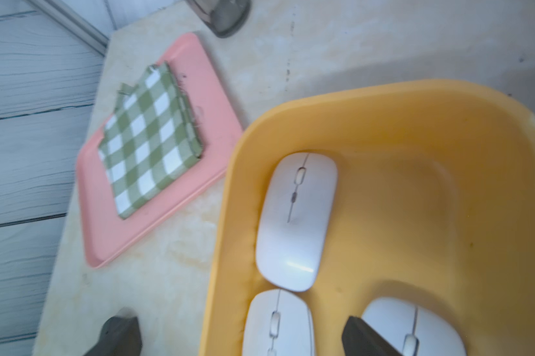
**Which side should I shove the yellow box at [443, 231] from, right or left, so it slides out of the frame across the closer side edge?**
left

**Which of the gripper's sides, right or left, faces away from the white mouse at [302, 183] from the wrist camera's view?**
left

